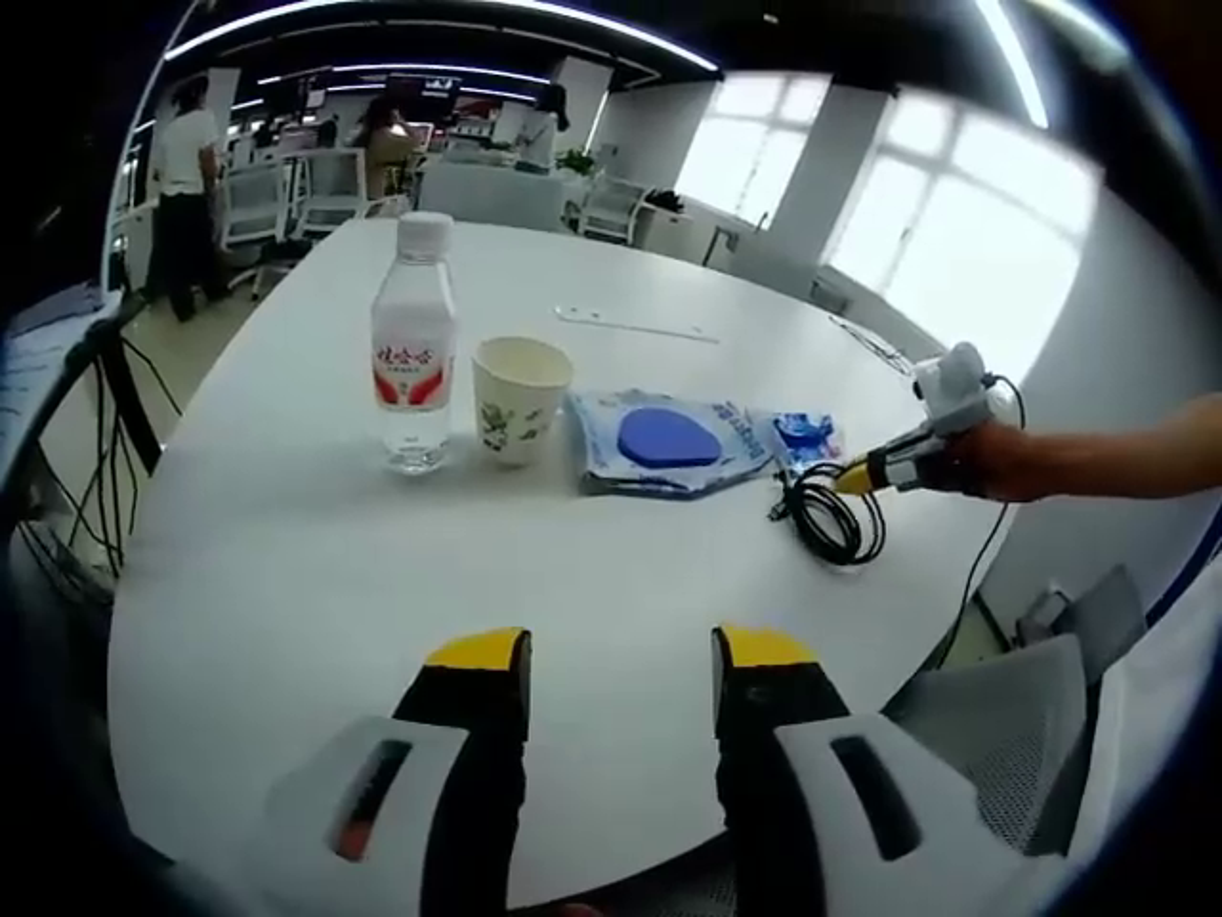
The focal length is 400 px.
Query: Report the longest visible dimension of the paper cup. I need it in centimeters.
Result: 9.4 centimeters
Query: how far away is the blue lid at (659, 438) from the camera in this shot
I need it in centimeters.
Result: 37.2 centimeters
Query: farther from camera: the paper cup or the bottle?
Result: The paper cup
